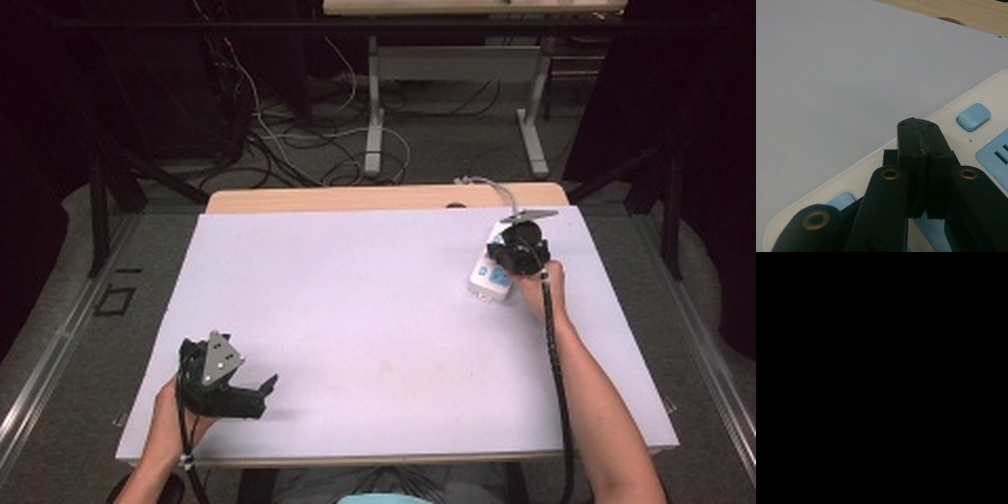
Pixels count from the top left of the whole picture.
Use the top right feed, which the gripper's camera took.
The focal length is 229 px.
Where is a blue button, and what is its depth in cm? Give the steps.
Location: (974, 116)
Edge pixels: (967, 108), (980, 126)
Size in pixels = √((980 − 967)² + (126 − 108)²) = 22 px
Actual size ≈ 1.2 cm
Distance from the camera = focal length × actual size ÷ size in pixels = 229 × 1.2 ÷ 22 = 12.5 cm
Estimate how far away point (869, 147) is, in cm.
14.9
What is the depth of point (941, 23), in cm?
21.7
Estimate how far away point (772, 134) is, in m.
0.155
